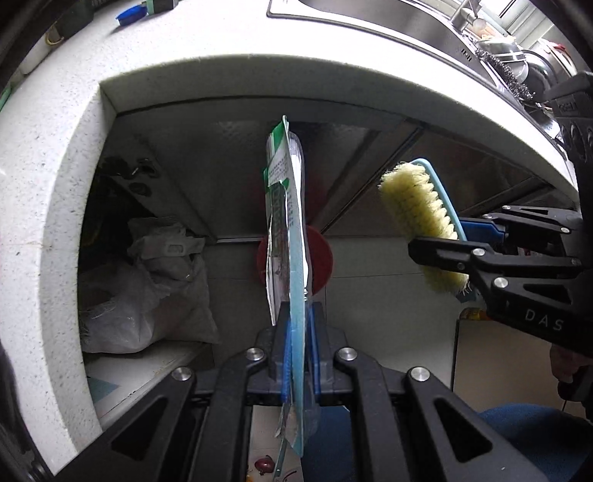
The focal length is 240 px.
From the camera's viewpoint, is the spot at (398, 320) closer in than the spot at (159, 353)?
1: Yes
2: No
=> 2: No
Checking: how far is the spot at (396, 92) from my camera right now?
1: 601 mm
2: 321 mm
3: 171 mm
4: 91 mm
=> 3: 171 mm
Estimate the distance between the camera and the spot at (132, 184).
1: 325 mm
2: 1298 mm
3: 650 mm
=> 1: 325 mm
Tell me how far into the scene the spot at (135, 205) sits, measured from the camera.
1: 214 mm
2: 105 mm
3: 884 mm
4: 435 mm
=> 4: 435 mm
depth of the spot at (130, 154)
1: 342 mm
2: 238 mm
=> 2: 238 mm
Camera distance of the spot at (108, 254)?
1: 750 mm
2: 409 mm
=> 2: 409 mm
